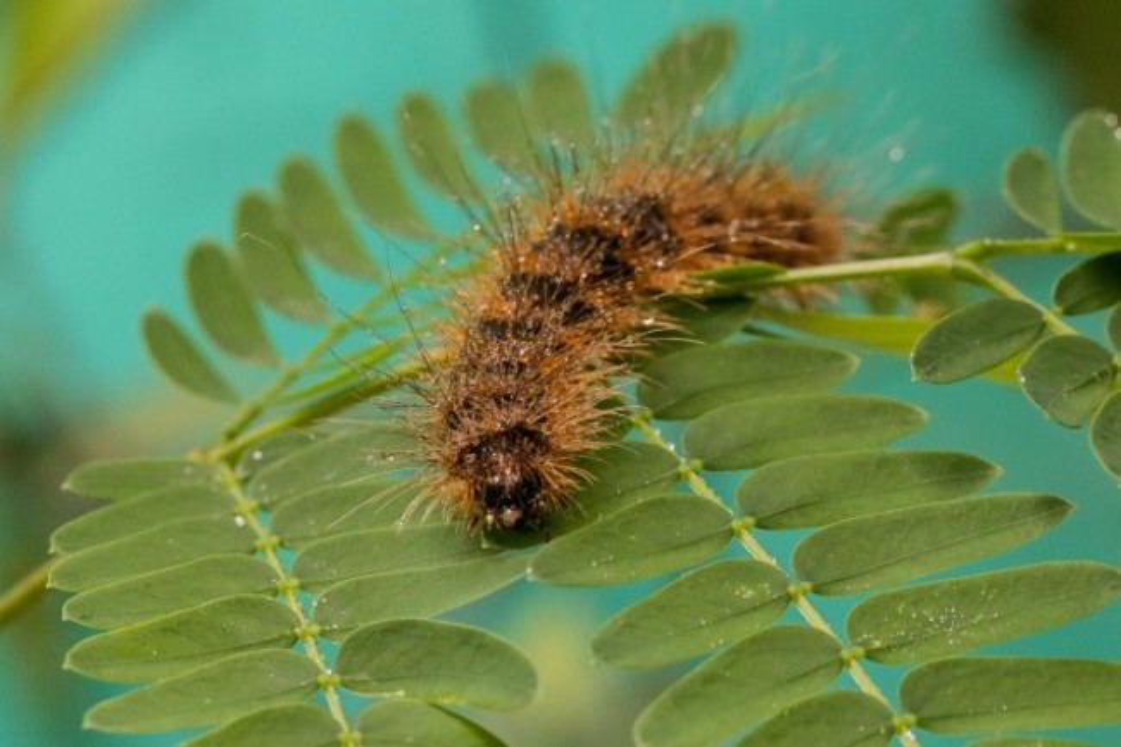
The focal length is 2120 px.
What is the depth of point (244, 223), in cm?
14.8
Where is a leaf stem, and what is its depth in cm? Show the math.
Pixel: (290, 597)
Opposite edges: (221, 463), (352, 742)
Apparent size = √((352 - 221)² + (742 - 463)²) = 308 px
True size ≈ 1.7 cm
Depth = focal length · true size / apparent size = 2120 · 1.7 / 308 = 11.7 cm
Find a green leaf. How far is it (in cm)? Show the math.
Pixel: (921, 539)
Opposite edges: (794, 566), (1073, 508)
Apparent size = √((1073 - 794)² + (566 - 508)²) = 285 px
True size ≈ 1.5 cm
Depth = focal length · true size / apparent size = 2120 · 1.5 / 285 = 11.2 cm
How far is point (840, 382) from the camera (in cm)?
12.6
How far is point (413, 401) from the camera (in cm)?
13.4
